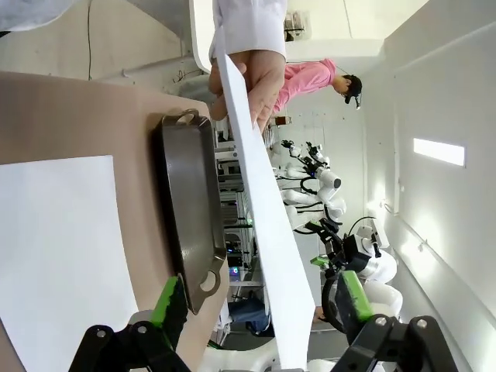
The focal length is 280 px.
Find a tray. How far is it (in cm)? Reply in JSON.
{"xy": [181, 145], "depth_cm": 56.1}
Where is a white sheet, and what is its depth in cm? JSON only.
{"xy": [66, 280], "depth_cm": 23.5}
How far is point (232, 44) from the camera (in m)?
0.251
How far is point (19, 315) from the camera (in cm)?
16.6
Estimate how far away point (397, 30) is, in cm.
255.9
